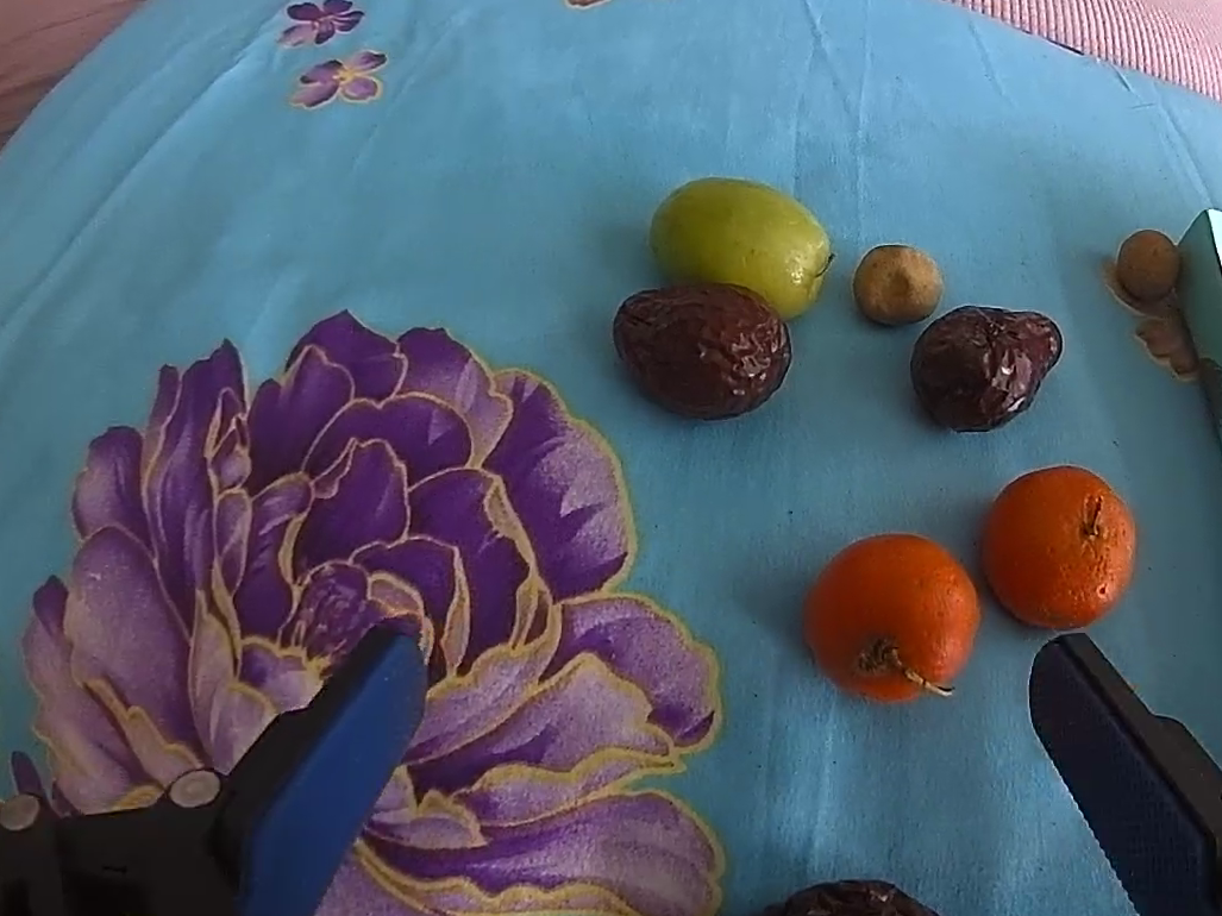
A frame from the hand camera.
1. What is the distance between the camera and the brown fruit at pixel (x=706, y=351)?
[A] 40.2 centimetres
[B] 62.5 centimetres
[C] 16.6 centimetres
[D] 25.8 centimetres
C
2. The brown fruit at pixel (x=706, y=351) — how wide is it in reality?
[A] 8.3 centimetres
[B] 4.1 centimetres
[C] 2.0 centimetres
B
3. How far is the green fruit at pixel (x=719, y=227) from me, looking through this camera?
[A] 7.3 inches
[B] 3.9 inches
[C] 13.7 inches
A
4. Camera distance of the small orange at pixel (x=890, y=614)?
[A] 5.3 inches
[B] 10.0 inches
A
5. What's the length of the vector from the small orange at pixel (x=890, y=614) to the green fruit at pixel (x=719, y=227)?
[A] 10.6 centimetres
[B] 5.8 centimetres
A
